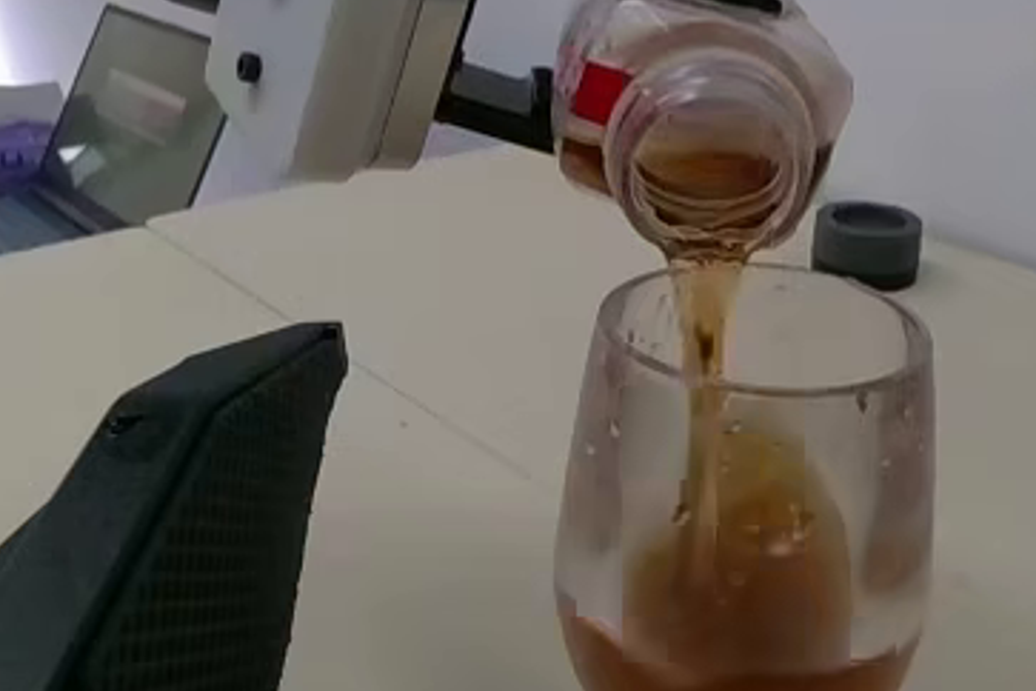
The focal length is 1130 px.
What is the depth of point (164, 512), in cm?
6.7
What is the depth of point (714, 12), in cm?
22.7
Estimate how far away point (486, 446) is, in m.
0.468
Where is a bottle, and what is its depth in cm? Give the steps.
Location: (700, 109)
Edge pixels: (554, 103), (831, 142)
Span in the image = √((831 − 554)² + (142 − 103)²) = 280 px
Physical span ≈ 5.6 cm
Depth = focal length × physical span / span in the image = 1130 × 5.6 / 280 = 22.6 cm
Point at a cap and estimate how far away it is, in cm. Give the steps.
Location: (866, 244)
Edge pixels: (813, 238), (921, 251)
Span in the image = √((921 − 813)² + (251 − 238)²) = 109 px
Physical span ≈ 6.1 cm
Depth = focal length × physical span / span in the image = 1130 × 6.1 / 109 = 63.2 cm
